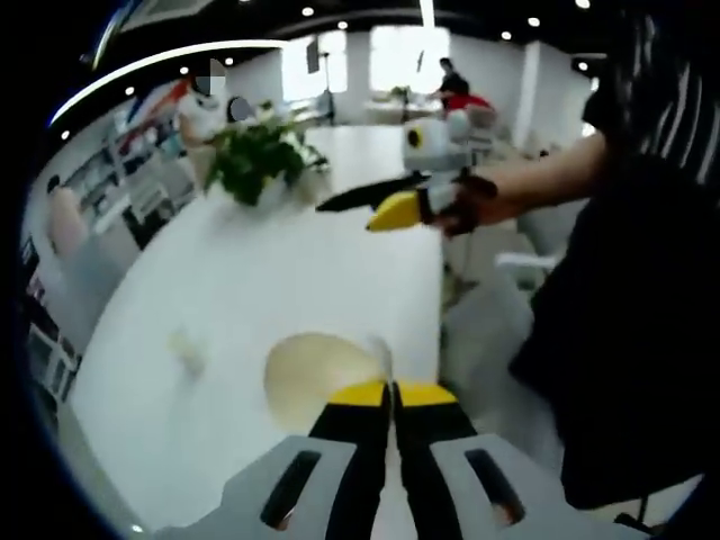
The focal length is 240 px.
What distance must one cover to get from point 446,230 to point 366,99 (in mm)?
4982

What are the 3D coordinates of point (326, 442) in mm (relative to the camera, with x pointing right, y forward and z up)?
(-18, 61, -52)

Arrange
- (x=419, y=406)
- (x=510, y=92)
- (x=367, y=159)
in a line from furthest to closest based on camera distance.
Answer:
(x=510, y=92), (x=367, y=159), (x=419, y=406)

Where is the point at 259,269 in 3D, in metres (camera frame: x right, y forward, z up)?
(-0.316, 0.544, 0.019)

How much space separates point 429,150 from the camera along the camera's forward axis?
0.754 ft

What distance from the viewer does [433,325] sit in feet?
1.433

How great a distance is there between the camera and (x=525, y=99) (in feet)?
9.305

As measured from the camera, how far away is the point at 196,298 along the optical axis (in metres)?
0.476

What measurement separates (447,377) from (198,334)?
0.532 meters

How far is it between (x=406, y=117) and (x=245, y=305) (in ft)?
9.818

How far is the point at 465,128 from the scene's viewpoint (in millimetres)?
218

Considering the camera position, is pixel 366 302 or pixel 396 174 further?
pixel 396 174

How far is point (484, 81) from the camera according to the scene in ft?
10.050

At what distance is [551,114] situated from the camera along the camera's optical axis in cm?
253.6

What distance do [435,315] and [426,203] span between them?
11.81 inches

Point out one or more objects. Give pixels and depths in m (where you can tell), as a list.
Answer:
- potted green plant (261, 158): 0.557 m
- white table (281, 270): 0.539 m
- small blurred cup (188, 350): 0.378 m
- pale paper cup (321, 377)

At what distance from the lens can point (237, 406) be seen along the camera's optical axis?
317 millimetres

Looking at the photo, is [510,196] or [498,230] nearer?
[510,196]
